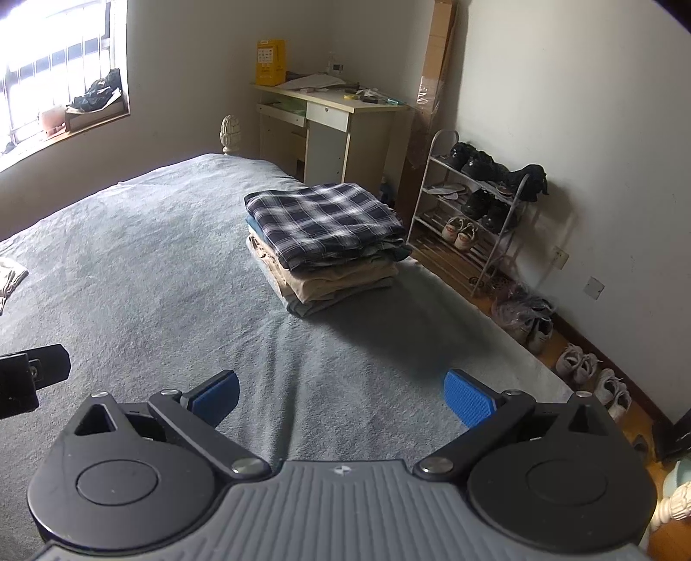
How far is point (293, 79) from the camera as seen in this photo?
1439 mm

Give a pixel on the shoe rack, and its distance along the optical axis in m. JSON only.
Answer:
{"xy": [475, 207], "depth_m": 1.226}

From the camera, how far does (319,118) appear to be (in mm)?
1270

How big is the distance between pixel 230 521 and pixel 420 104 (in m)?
1.589

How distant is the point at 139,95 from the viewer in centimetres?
112.8

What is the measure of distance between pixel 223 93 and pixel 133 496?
73.42 inches

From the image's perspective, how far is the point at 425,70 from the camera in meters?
1.175

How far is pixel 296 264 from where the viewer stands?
0.459m

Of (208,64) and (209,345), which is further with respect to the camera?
(208,64)

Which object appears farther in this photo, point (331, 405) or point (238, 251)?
point (238, 251)

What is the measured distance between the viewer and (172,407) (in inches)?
3.03

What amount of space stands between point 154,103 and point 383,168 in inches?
49.28

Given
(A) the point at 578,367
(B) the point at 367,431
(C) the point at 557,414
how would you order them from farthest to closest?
(A) the point at 578,367
(B) the point at 367,431
(C) the point at 557,414

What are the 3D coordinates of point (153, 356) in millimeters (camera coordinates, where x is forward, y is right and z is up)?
(446, -307, -99)

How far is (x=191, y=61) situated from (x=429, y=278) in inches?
62.20

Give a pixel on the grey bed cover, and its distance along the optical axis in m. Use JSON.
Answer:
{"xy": [151, 259], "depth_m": 0.601}

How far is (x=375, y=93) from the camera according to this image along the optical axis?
1.293 meters

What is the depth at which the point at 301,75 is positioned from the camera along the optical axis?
4.766 ft

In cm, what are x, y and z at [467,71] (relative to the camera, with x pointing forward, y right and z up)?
(110.8, 55.6, 100.8)
